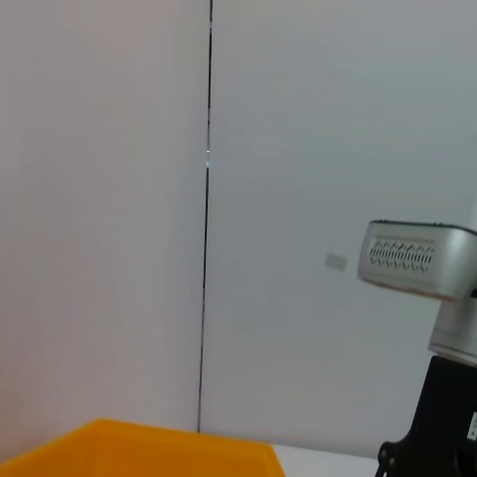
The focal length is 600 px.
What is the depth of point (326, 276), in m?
0.858
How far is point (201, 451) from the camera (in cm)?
55.3
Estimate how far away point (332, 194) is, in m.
0.853
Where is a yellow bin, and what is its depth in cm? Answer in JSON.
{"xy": [104, 447], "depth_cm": 58.1}
